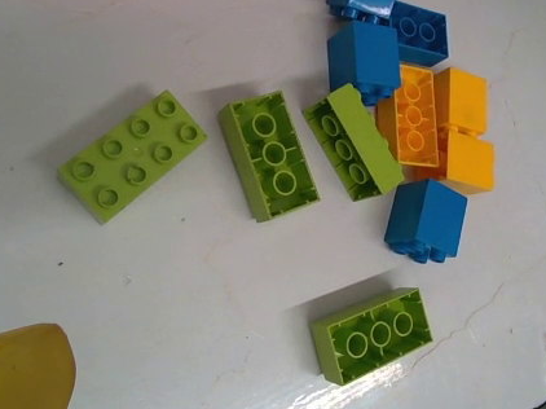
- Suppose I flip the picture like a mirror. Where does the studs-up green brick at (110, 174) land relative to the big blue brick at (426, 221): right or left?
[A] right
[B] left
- A
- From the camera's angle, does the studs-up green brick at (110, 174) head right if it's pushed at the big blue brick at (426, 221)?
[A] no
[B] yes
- B
